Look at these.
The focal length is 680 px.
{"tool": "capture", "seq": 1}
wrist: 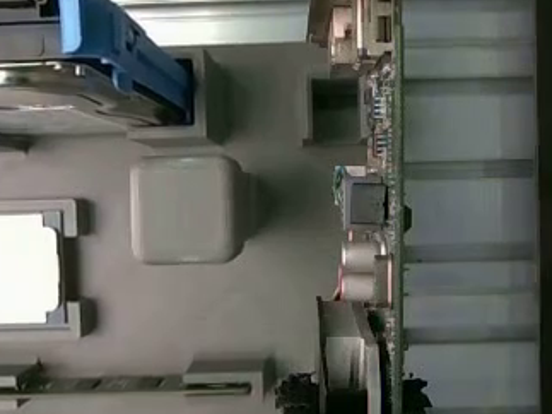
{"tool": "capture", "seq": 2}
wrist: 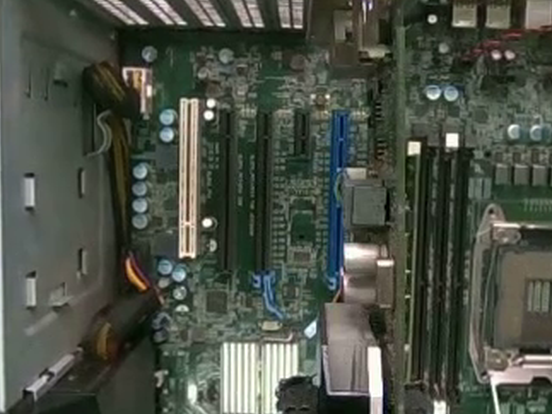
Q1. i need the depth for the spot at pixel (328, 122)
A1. about 37.2 centimetres

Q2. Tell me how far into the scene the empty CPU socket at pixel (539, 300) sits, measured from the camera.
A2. about 37.4 centimetres

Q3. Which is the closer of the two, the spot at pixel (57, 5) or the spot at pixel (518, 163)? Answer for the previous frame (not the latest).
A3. the spot at pixel (57, 5)

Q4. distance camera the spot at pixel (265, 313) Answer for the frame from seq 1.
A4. about 32.2 centimetres

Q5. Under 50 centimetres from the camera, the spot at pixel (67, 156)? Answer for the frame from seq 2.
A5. yes

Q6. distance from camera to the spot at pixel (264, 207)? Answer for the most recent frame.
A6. about 37.6 centimetres

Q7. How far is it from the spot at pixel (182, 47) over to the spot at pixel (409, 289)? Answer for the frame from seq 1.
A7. about 15.4 centimetres

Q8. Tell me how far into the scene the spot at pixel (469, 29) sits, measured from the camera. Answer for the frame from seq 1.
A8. about 31.6 centimetres

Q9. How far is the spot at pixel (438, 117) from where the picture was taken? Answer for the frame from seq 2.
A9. about 36.9 centimetres

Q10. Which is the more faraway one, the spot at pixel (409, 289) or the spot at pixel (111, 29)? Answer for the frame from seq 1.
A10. the spot at pixel (409, 289)

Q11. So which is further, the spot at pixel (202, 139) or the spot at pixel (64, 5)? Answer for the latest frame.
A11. the spot at pixel (202, 139)

